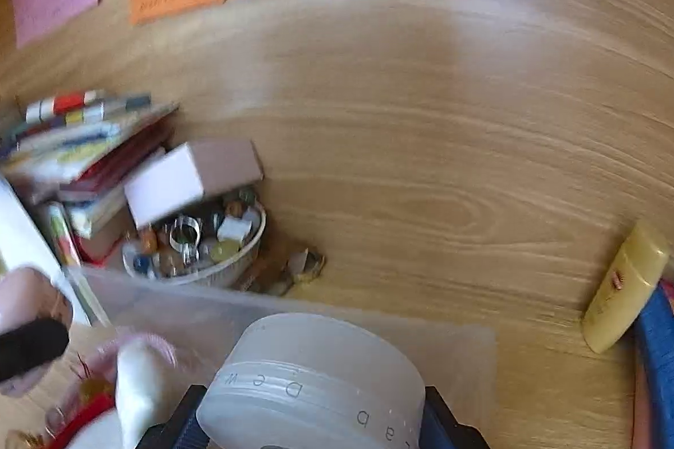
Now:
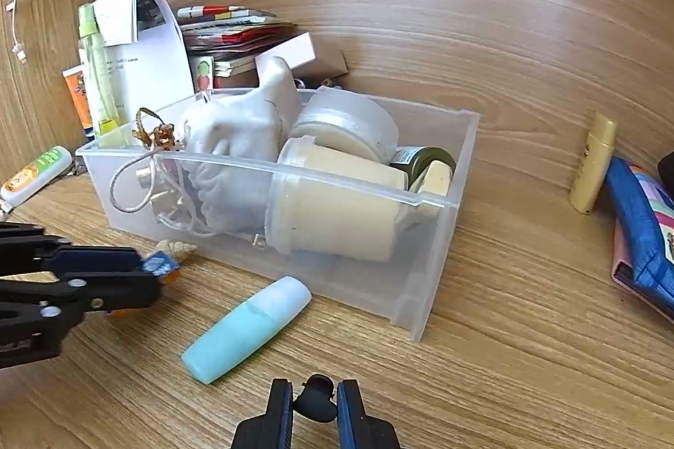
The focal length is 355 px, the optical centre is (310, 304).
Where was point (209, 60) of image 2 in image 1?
[60, 214]
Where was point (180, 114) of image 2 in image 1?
hidden
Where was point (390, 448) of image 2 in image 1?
on the gripper
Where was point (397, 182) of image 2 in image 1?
out of view
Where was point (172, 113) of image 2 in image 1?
hidden
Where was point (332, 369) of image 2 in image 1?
out of view
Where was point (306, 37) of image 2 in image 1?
[186, 156]
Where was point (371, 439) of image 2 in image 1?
on the gripper
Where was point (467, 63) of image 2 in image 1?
[448, 150]
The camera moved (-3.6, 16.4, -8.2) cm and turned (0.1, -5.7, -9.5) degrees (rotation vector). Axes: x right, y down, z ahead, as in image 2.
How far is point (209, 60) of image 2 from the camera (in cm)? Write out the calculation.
Same point in image 1: (60, 214)
Lens distortion: too large to triangulate
Depth by eye: about 29.2 cm
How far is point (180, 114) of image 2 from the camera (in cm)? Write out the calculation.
Same point in image 1: hidden, so can't triangulate
Depth by eye: about 28.0 cm
